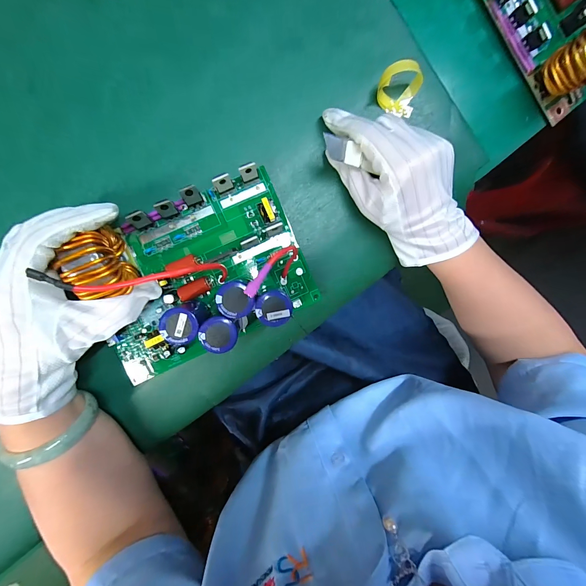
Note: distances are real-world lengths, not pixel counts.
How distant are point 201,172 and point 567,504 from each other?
35.8 cm

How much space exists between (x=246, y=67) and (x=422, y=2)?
0.176 metres

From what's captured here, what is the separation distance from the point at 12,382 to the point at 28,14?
0.983 feet

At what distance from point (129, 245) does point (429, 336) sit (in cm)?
38.7

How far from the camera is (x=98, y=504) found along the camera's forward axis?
258mm

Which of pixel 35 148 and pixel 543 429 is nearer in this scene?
pixel 543 429

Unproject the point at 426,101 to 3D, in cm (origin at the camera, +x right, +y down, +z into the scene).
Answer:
(13.0, -18.6, 27.8)

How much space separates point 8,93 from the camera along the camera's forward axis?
24.5 centimetres

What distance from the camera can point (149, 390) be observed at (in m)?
0.289

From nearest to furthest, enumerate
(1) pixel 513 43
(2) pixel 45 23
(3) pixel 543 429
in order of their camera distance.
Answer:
(3) pixel 543 429 < (2) pixel 45 23 < (1) pixel 513 43

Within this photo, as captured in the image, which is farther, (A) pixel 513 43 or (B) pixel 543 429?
(A) pixel 513 43

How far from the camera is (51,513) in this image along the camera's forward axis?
240 millimetres

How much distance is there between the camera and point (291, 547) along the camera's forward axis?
220 millimetres

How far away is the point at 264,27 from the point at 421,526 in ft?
1.341

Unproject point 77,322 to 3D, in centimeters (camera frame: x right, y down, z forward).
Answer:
(-16.0, 2.2, 21.3)

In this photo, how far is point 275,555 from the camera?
0.719 ft

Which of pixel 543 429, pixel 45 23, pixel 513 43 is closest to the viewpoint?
pixel 543 429

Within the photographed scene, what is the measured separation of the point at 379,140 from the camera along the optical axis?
22.2 centimetres

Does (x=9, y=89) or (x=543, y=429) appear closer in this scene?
(x=543, y=429)

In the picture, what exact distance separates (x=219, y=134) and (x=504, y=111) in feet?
0.925

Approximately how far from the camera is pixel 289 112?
267 millimetres

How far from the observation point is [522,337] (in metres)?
0.281

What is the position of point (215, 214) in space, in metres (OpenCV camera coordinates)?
(-0.072, -0.073, 0.268)
